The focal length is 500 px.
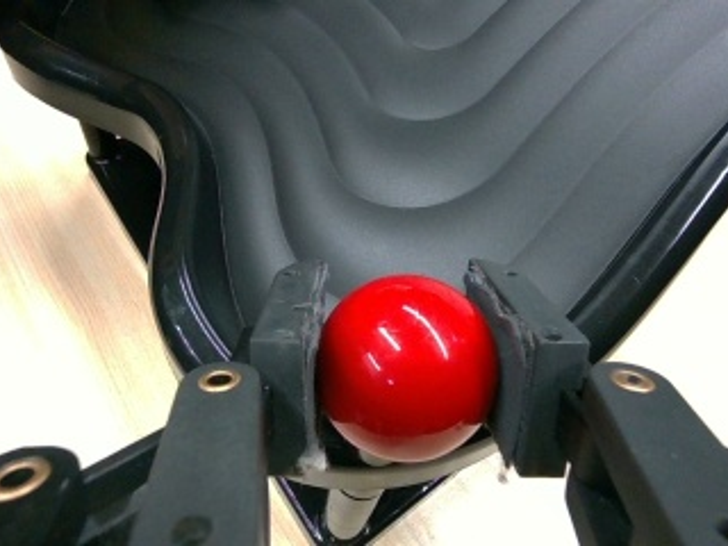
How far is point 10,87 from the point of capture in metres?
0.35

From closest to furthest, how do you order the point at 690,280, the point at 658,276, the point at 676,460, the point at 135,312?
the point at 676,460 < the point at 658,276 < the point at 135,312 < the point at 690,280

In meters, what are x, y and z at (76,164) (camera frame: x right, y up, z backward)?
(-0.182, 0.068, -0.306)

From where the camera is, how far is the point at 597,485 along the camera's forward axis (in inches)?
2.65

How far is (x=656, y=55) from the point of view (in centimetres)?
14.3

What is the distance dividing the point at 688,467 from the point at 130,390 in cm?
22.1

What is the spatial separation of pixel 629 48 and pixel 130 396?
0.23 metres

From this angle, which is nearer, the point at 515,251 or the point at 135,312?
the point at 515,251

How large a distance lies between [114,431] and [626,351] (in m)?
0.25

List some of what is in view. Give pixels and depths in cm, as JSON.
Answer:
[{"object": "red ball", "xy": [406, 365], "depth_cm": 8.0}]

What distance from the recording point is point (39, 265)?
0.26m

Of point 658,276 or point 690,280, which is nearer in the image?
point 658,276

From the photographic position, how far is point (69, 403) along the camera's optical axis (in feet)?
0.70

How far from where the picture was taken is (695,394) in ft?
0.83

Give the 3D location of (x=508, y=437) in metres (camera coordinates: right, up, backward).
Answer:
(0.023, -0.027, -0.080)

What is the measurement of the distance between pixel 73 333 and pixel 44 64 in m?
0.12

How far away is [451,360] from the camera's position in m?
0.08

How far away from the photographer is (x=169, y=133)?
155 millimetres
